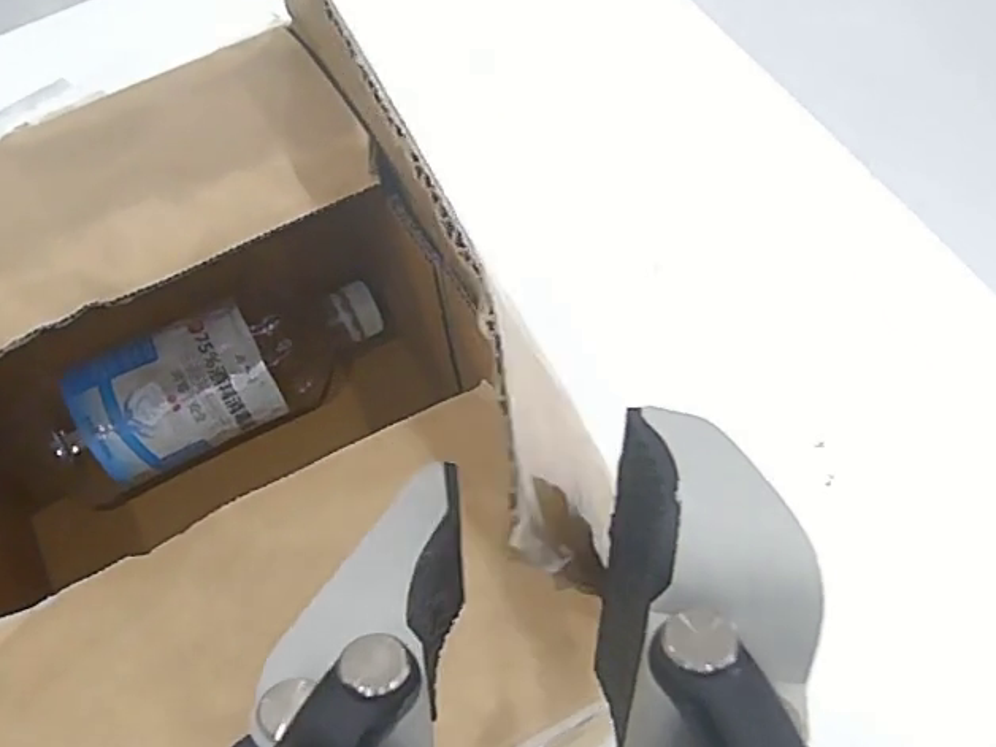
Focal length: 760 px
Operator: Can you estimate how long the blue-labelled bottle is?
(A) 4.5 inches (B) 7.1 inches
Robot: B
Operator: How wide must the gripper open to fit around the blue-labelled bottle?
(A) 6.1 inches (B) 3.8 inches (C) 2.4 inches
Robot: C
